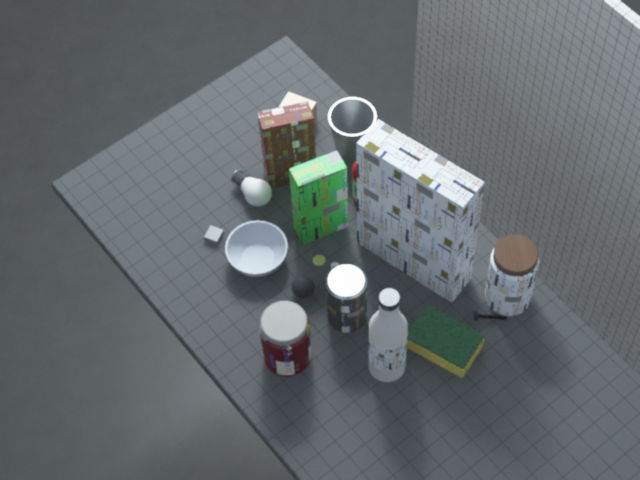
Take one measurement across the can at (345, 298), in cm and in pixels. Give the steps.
Real size ≈ 6.3 cm
Edge pixels: (327, 298), (366, 298)
Apparent size = 366 - 327 = 39 px
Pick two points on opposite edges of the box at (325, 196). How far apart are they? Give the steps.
Real size ≈ 9.3 cm
Edge pixels: (292, 200), (346, 195)
Apparent size = sqrt((346 - 292)^2 + (200 - 195)^2) = 54 px
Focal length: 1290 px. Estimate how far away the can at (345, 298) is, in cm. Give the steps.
Depth = focal length * real size / apparent size = 1290 * 6.3 / 39 = 208.4 cm
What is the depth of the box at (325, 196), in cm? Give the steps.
Depth = focal length * real size / apparent size = 1290 * 9.3 / 54 = 222.2 cm
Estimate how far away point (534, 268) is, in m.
2.050
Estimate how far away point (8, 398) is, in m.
3.088
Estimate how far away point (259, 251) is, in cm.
223.0
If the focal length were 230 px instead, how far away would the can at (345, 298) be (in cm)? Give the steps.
Depth = focal length * real size / apparent size = 230 * 6.3 / 39 = 37.2 cm
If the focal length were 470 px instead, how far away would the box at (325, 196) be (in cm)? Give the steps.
Depth = focal length * real size / apparent size = 470 * 9.3 / 54 = 80.9 cm
